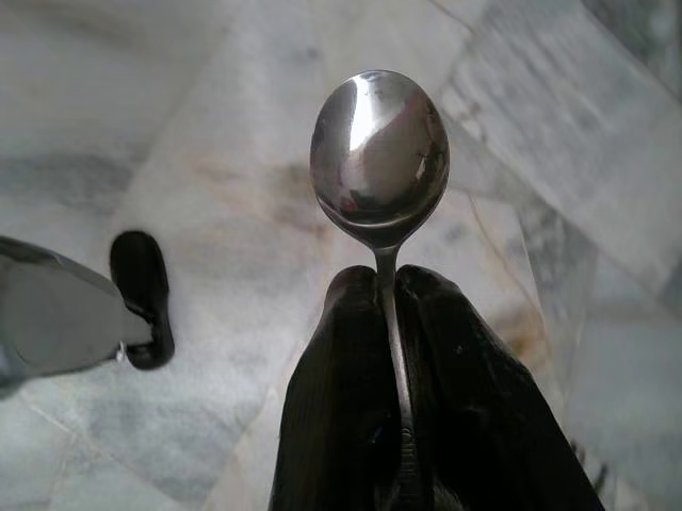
Q1. Determine whether point column 454, row 62 is positioned at a distance of less than 32 centimetres from the camera.
A1. no

Q2. Which is further into the scene, point column 230, row 450 or point column 617, row 102?
A2. point column 617, row 102

Q3. Is point column 315, row 340 more remote from the camera than point column 643, row 155?
A3. no

Q4. What's the distance from my viewpoint to point column 470, row 146? Round it. Spell it out.
A4. seventy-one centimetres

Q5. Determine the distance from point column 617, row 102 to point column 643, row 155. Round it. Spell it out.
A5. eleven centimetres

Q6. From point column 470, row 146, how far is point column 315, row 340? Round it. Spell it out.
A6. sixty-nine centimetres

Q7. Tell me the distance between the camera and point column 604, row 262. Round it. Spell it out.
A7. seventy-eight centimetres

